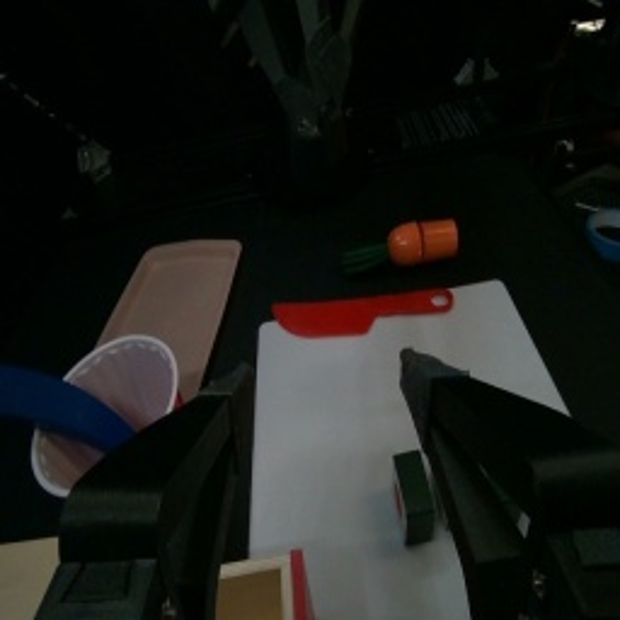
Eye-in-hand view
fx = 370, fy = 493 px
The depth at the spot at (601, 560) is 68 millimetres.
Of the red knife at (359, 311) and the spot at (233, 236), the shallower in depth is the red knife at (359, 311).
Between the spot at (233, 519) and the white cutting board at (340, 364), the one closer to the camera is the spot at (233, 519).
